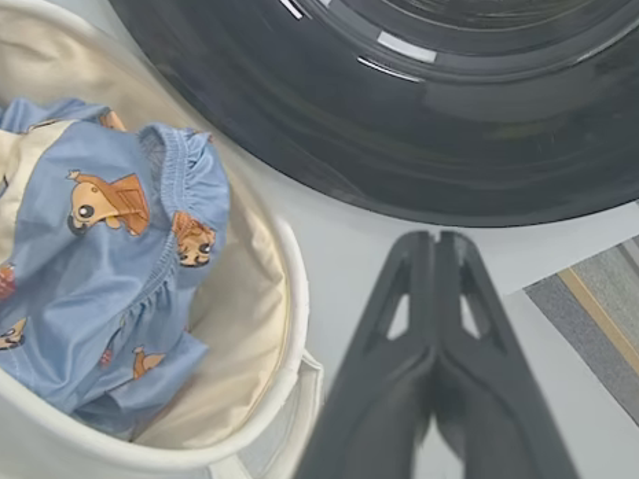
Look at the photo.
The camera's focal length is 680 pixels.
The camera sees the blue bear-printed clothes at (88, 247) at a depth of 0.389 m.
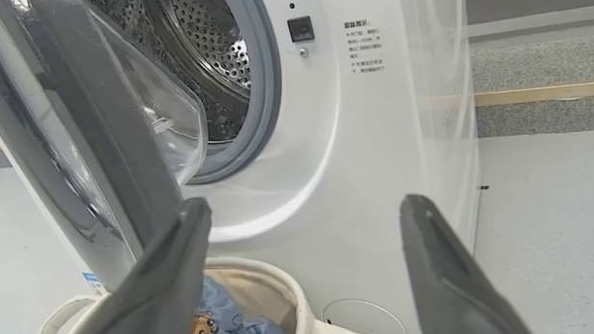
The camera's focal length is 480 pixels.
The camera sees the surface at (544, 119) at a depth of 1.025 m.
